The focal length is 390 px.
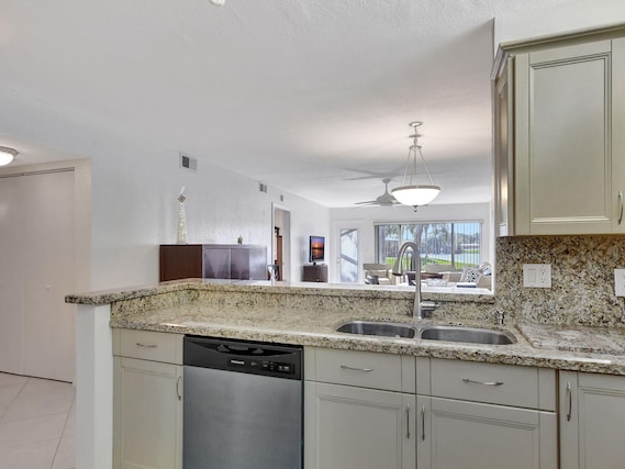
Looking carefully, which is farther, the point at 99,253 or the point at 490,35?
the point at 99,253

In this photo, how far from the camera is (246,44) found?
2168 millimetres

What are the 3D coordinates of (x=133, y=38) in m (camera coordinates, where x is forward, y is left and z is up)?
(2.09, 0.98, 1.07)

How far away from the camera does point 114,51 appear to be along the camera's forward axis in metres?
2.20

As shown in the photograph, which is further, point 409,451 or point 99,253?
point 99,253

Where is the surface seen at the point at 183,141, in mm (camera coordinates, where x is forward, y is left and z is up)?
(4034, 1356, 985)

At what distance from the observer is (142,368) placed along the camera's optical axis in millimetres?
1921

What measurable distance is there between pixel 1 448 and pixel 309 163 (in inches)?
158

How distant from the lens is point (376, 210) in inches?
406

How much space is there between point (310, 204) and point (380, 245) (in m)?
2.61

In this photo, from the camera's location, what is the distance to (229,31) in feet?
6.69

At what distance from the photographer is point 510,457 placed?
139 centimetres

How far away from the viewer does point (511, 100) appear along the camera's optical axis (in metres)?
1.71

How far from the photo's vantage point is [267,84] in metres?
2.68

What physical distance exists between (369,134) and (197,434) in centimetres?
305

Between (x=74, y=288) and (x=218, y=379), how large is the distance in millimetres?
2450

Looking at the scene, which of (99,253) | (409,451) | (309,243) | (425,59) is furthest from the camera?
(309,243)

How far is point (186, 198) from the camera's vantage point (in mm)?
4480

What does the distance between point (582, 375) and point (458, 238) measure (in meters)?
8.92

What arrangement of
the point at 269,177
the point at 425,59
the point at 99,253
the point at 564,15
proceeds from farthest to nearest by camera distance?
the point at 269,177 → the point at 99,253 → the point at 425,59 → the point at 564,15

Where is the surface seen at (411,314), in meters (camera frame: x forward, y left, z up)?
(2.10, -0.53, -0.43)

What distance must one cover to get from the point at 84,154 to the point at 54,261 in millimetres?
1137

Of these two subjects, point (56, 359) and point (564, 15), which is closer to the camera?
point (564, 15)
